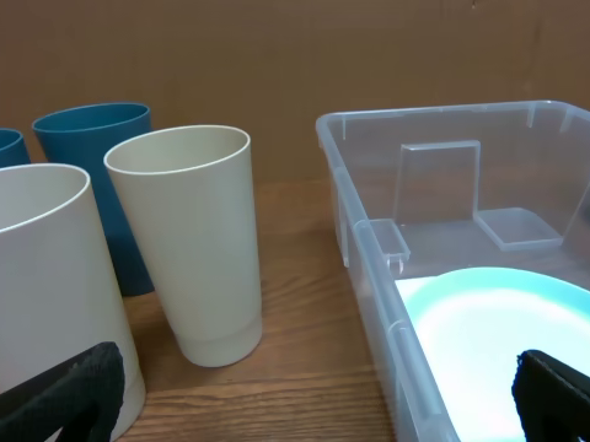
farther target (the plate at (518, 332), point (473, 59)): point (473, 59)
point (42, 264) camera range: 18.9 cm
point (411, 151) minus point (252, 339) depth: 11.8 cm
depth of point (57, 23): 51.0 cm
